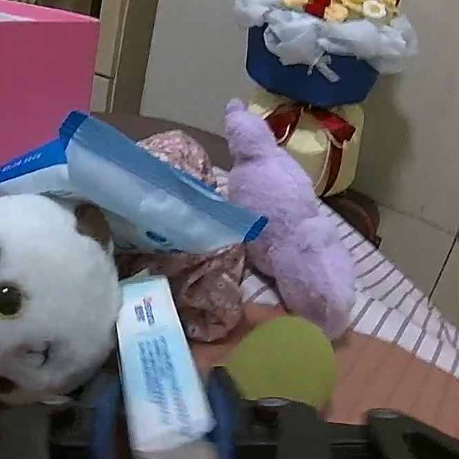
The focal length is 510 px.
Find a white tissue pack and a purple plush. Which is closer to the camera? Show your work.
White tissue pack: pixel (166, 371), depth: about 12.9 cm
Purple plush: pixel (285, 220), depth: about 23.5 cm
Compare the depths: 12.9 < 23.5
Answer: white tissue pack
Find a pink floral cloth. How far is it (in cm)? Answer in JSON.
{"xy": [190, 276], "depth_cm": 20.0}
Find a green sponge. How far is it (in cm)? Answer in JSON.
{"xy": [285, 360], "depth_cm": 15.4}
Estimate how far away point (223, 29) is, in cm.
91.4
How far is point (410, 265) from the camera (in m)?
0.892
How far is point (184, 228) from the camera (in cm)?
17.5
